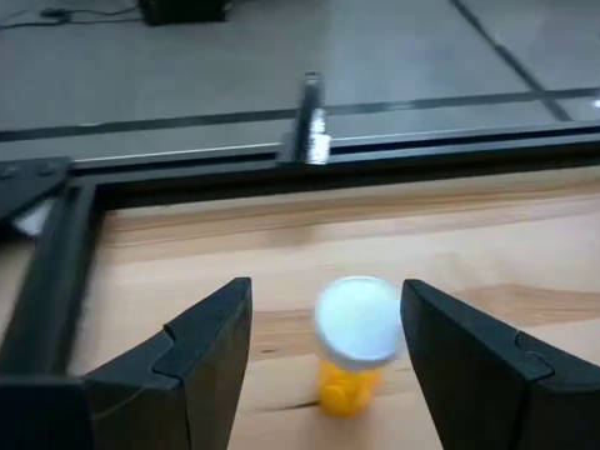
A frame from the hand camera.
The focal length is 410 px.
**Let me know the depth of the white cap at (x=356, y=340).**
~0.107 metres

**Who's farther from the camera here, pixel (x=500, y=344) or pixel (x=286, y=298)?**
Pixel (x=286, y=298)

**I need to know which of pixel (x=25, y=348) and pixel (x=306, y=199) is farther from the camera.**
Pixel (x=306, y=199)

